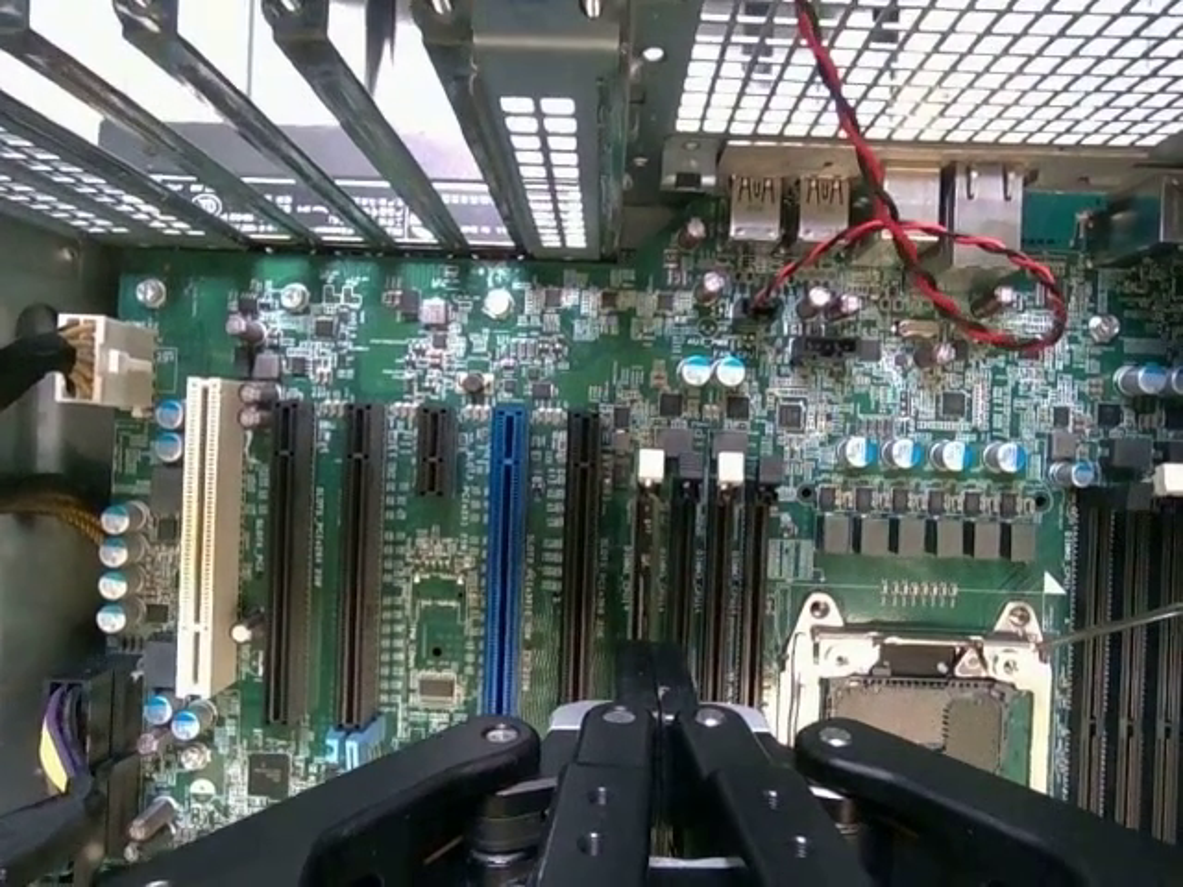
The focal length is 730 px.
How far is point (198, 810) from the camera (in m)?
0.207
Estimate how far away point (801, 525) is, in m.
0.205
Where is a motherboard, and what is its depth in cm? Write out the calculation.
Location: (426, 479)
Endpoints: (113, 538), (1076, 490)
Apparent size = sqrt((1076 - 113)^2 + (538 - 490)^2) = 964 px
Physical size ≈ 27.2 cm
Depth = focal length * physical size / apparent size = 730 * 27.2 / 964 = 20.6 cm
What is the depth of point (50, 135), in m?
0.133
